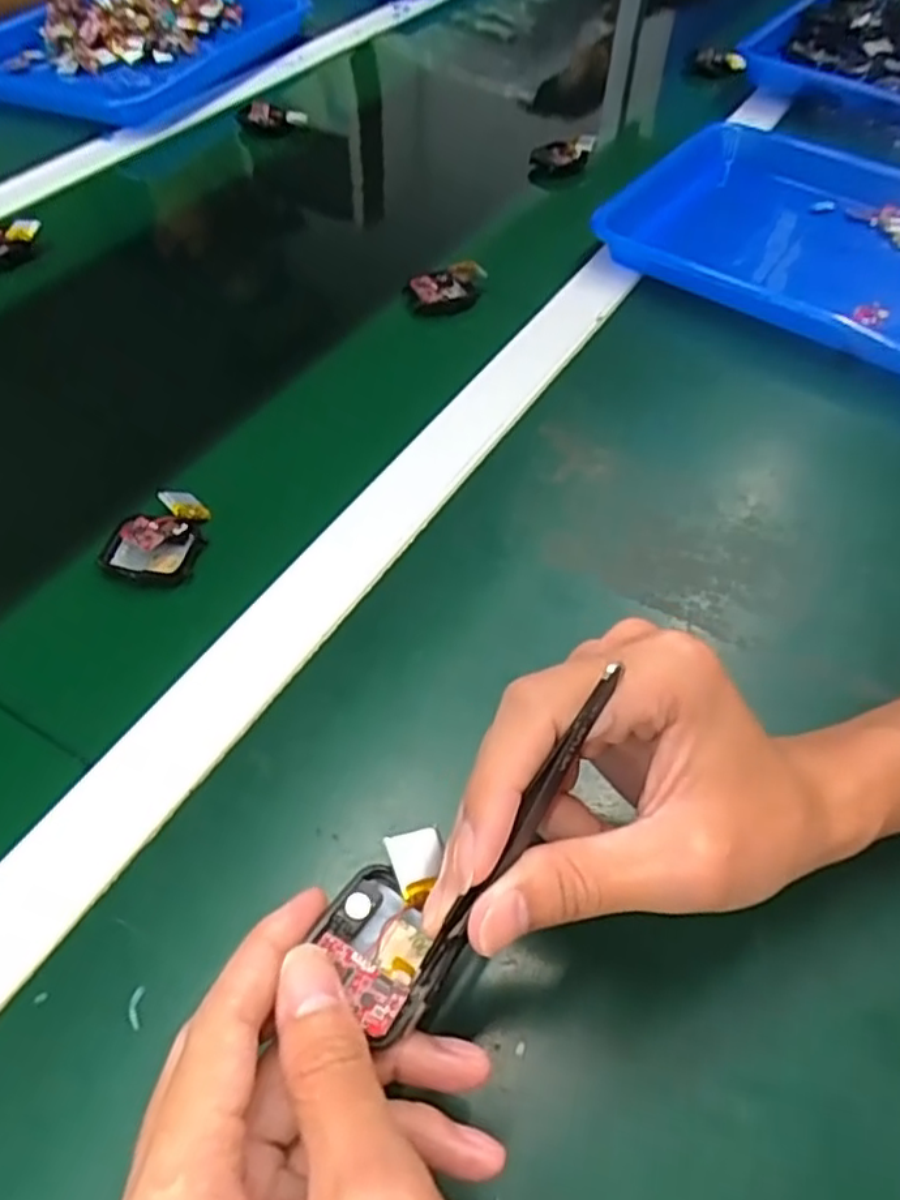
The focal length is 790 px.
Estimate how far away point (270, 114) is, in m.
0.706
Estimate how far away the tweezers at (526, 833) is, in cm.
21.2
